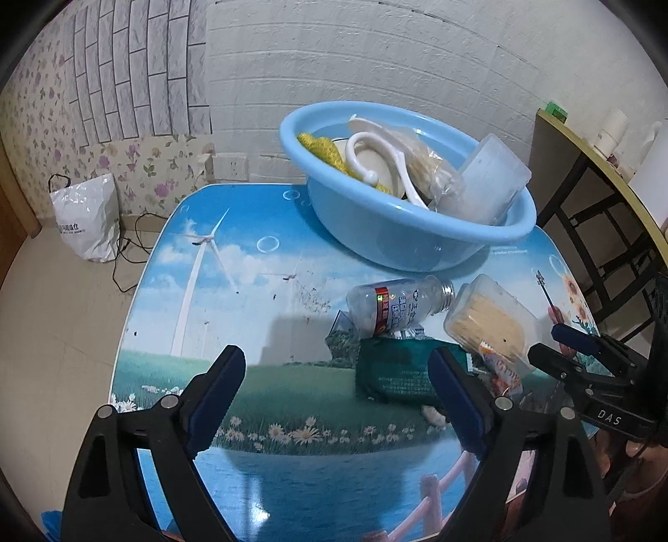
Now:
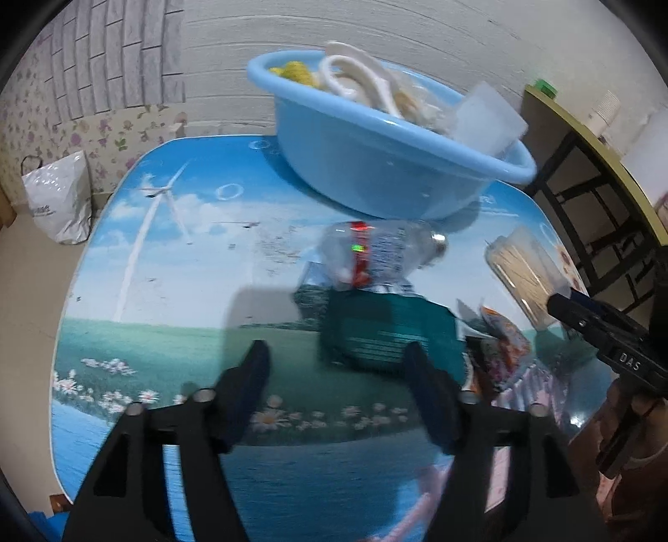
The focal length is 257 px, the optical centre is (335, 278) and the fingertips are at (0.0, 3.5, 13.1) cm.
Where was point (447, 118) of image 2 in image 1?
[457, 182]
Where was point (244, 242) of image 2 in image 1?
[284, 293]
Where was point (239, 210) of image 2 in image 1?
[278, 262]
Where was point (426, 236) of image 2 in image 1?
[436, 291]
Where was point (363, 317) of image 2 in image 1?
[388, 361]
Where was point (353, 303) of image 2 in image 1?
[380, 350]
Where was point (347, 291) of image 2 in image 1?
[372, 339]
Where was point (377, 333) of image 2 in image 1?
[400, 373]
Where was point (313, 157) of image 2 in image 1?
[341, 222]
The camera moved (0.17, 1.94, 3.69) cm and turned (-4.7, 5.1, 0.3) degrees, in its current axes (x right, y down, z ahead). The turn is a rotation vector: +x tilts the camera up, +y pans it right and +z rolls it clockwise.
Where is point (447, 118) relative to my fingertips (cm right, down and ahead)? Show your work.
Match in image 1: (457, 182)
Lens distortion: too large to triangulate
Estimated depth ~ 13.6 cm
Right of the camera ~ 7.5 cm
Down from the camera ~ -10.8 cm
From the fingertips = (right, down, depth) - fingertips = (7.5, -10.8, 13.6) - (0.0, 3.5, 13.1) = (7.5, -14.3, 0.5) cm
Between the fingers? no
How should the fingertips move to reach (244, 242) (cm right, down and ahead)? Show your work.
Match in image 1: (284, 293)
Lens distortion: too large to triangulate
Estimated depth ~ 16.0 cm
Right of the camera ~ -6.0 cm
Down from the camera ~ -2.3 cm
From the fingertips = (right, down, depth) - fingertips = (-6.0, -2.3, 16.0) - (0.0, 3.5, 13.1) = (-6.0, -5.8, 2.9) cm
Between the fingers? no
